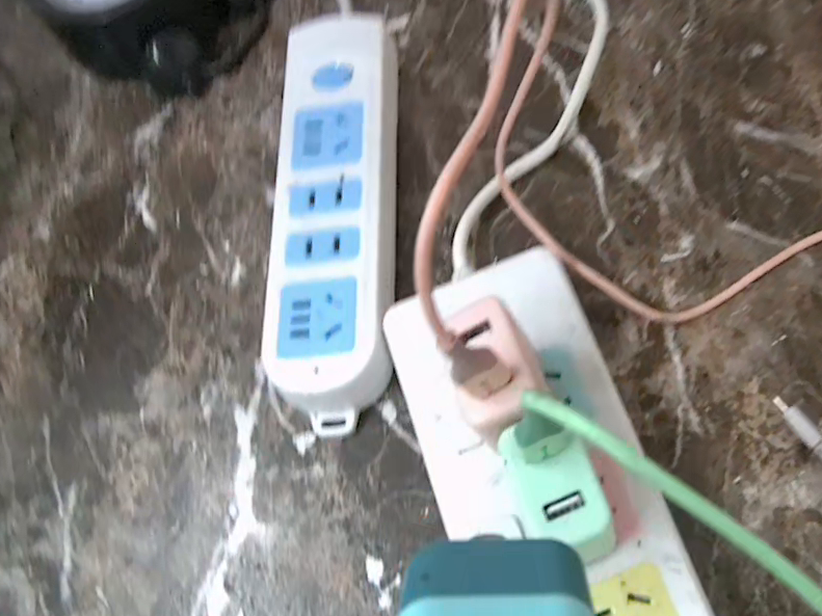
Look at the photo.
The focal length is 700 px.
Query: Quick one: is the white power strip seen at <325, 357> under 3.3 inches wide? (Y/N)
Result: Y.
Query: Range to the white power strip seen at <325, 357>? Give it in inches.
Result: 11.4 inches.
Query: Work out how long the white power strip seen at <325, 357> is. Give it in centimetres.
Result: 19.9 centimetres.
